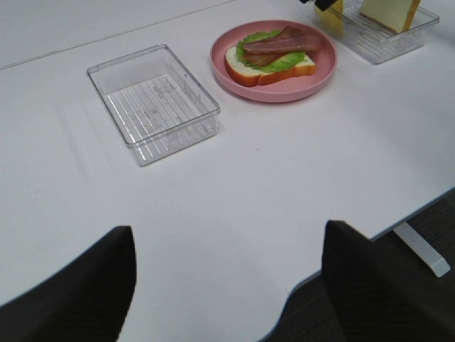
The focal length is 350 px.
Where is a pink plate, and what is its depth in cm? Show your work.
Location: (294, 88)
Endpoints: (211, 61), (336, 61)
Apparent size = 336 - 211 = 125 px
Physical size: about 20.5 cm
Depth = focal length * physical size / apparent size = 350 * 20.5 / 125 = 57.4 cm
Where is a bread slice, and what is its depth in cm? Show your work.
Location: (395, 14)
Endpoints: (365, 16), (414, 16)
Apparent size = 414 - 365 = 49 px
Physical size: about 9.4 cm
Depth = focal length * physical size / apparent size = 350 * 9.4 / 49 = 67.1 cm
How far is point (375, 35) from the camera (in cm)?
58.2
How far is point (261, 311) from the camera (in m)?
0.344
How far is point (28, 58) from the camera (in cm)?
64.5
